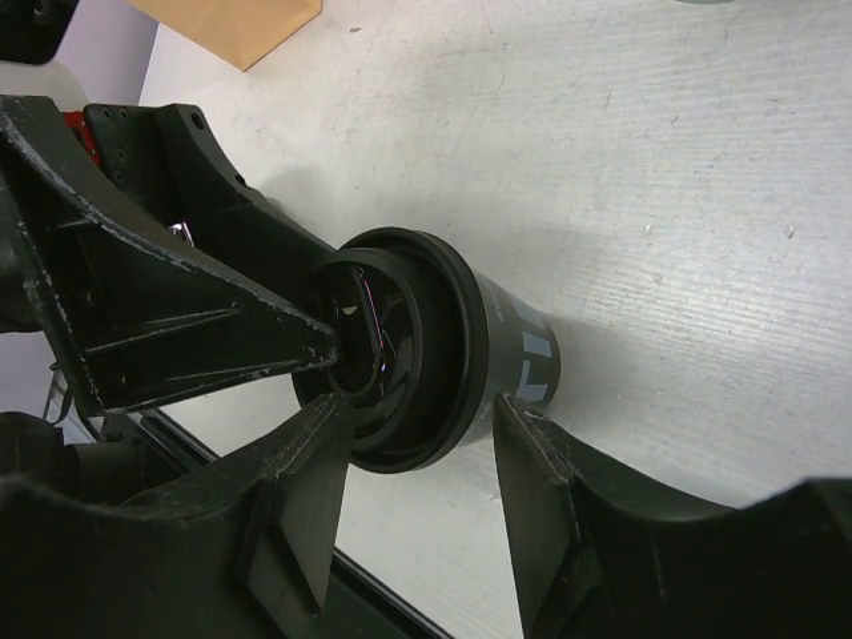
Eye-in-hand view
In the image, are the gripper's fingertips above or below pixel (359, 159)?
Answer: below
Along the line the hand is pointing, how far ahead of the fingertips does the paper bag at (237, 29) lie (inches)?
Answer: approx. 15.3 inches
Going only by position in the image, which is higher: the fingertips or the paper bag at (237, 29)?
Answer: the paper bag at (237, 29)
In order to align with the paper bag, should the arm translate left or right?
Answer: left
